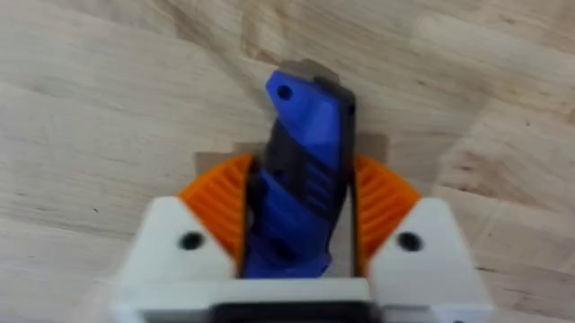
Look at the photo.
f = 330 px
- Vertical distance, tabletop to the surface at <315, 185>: 2 inches
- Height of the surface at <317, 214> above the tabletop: 2 inches
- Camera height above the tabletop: 7 inches
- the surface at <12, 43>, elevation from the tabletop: 0 inches
